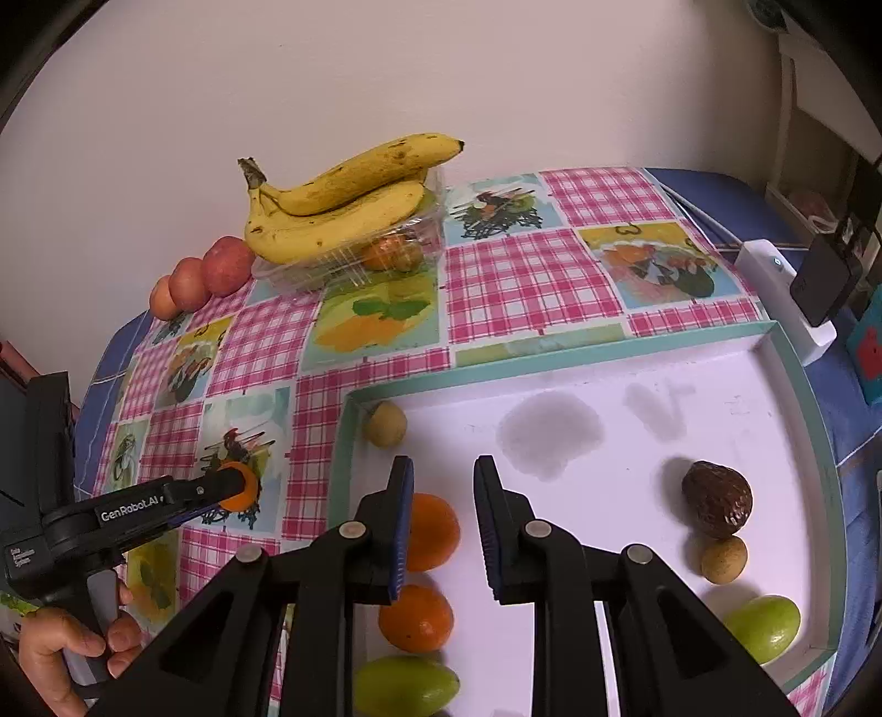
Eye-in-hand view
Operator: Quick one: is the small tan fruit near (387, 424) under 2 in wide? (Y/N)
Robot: Y
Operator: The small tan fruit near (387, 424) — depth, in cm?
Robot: 19.4 cm
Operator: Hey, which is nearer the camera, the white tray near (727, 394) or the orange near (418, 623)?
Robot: the orange
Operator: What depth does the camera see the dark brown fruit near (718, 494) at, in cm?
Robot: 11.3 cm
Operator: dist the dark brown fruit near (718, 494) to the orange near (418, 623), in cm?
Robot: 15.3 cm
